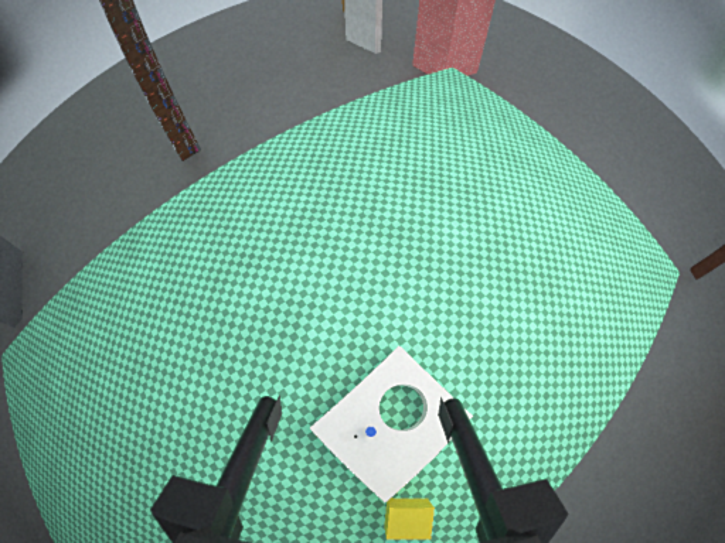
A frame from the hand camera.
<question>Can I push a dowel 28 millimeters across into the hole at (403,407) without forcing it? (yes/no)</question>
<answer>yes</answer>
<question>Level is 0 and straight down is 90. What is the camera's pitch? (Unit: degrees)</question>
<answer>65°</answer>
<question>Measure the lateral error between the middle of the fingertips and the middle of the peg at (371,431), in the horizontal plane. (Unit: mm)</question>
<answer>30 millimeters</answer>
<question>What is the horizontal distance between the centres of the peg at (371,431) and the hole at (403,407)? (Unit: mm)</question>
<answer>45 millimeters</answer>
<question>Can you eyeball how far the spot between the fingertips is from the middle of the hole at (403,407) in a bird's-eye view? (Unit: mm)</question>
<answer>46 millimeters</answer>
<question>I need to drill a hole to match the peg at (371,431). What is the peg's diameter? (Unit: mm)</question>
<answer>12 millimeters</answer>
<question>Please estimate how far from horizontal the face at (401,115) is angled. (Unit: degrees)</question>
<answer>0°</answer>
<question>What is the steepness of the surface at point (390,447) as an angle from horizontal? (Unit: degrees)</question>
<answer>0°</answer>
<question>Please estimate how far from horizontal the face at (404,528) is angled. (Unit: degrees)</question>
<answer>0°</answer>
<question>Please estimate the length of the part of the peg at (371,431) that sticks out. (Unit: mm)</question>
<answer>12 millimeters</answer>
